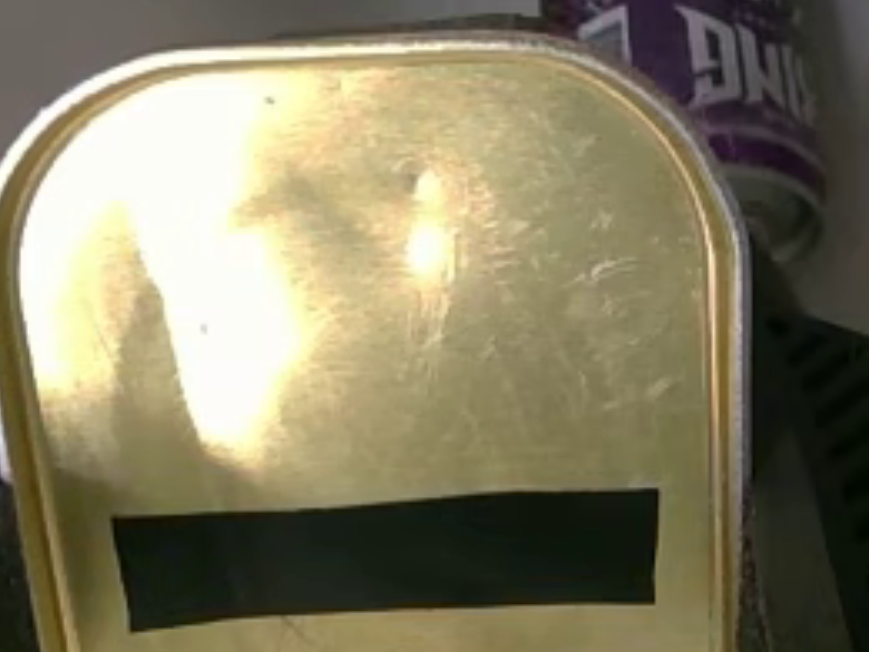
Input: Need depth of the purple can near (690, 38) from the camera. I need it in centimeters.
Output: 25 cm
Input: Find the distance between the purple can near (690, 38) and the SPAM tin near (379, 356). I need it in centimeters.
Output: 17 cm
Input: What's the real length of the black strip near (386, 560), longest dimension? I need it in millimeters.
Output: 40 mm
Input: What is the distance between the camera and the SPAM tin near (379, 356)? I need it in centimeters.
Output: 9 cm
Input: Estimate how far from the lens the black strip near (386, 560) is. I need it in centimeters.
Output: 10 cm
